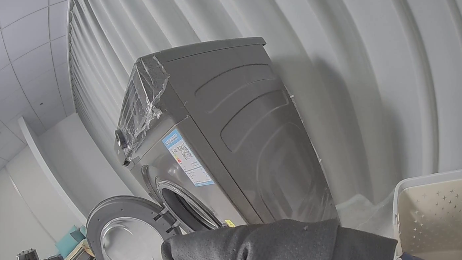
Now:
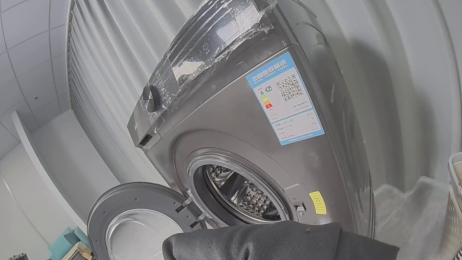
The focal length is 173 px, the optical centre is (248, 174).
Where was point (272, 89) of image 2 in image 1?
[177, 151]
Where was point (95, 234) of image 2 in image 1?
[92, 236]
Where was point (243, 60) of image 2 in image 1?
[158, 130]
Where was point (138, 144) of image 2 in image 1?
[123, 164]
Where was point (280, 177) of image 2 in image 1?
[207, 205]
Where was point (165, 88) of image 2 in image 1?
[129, 131]
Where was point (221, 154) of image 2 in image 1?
[171, 183]
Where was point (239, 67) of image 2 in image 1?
[157, 134]
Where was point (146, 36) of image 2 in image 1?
[134, 55]
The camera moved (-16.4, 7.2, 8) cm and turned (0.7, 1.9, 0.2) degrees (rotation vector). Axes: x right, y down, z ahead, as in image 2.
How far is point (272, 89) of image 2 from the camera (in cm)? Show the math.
Same point in image 1: (177, 151)
Lens distortion: too large to triangulate
Depth by eye ≈ 20.5 cm
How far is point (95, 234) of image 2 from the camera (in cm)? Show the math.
Same point in image 1: (92, 236)
Lens distortion: too large to triangulate
Depth by eye ≈ 46.2 cm
